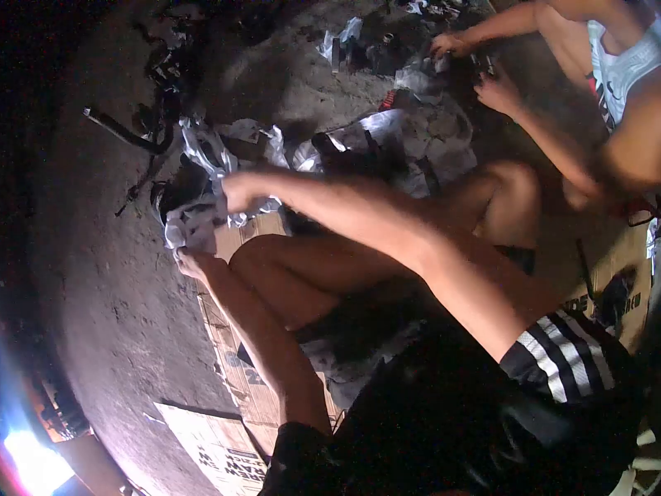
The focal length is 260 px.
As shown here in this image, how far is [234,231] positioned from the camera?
0.67 m

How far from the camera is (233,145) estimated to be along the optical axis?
2.182 ft

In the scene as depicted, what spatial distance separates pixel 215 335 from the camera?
70.7cm

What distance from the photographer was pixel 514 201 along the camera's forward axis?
15.40 inches

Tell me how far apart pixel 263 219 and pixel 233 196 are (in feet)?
0.97

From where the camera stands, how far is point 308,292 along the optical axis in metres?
0.45

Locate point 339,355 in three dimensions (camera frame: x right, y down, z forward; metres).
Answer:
(0.015, 0.205, 0.457)

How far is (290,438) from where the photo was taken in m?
0.27

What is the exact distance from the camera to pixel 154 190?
2.174 ft

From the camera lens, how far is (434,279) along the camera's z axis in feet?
0.74

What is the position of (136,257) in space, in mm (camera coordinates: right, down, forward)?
(-751, 35, 768)

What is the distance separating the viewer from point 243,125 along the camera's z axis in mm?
654

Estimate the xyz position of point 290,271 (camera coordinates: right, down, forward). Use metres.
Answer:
(-0.072, 0.042, 0.453)
